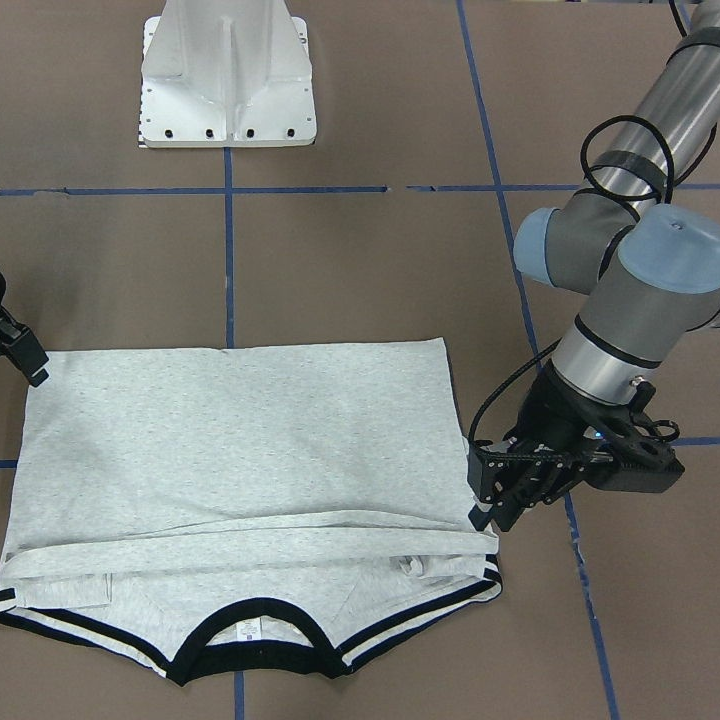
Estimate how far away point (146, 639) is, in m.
0.741
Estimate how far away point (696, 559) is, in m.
0.811
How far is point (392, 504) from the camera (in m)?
0.807
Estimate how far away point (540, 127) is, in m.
1.078
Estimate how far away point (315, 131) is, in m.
1.042
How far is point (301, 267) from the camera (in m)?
0.957
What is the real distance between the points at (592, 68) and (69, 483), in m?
1.039
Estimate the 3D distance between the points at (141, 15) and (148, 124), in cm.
24.7
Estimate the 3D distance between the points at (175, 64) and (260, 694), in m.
0.867
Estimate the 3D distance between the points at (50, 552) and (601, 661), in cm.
61.2
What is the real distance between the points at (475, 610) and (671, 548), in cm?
25.1
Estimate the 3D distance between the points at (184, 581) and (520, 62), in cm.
96.3
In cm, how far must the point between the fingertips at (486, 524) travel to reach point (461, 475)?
14.2
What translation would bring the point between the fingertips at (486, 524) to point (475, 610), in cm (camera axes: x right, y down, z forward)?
1.3, 11.6, 8.5
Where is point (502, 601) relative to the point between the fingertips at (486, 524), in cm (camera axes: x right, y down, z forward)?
4.4, 10.7, 8.8
